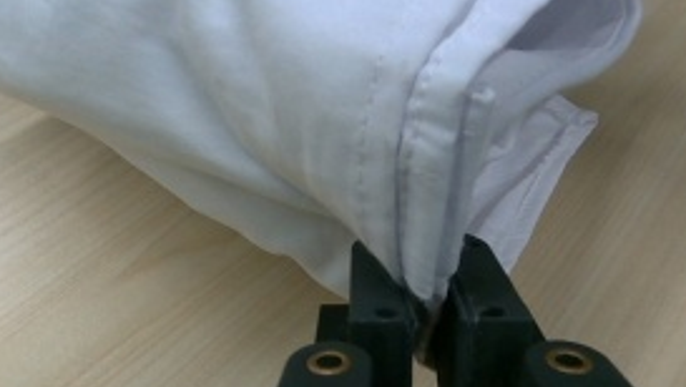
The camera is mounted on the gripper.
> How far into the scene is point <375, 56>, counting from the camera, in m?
0.081
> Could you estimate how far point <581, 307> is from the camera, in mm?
159
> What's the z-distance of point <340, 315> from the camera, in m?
0.091
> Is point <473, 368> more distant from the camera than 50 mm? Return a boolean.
True
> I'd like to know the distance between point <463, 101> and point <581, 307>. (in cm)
11.0
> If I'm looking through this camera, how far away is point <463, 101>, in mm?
77
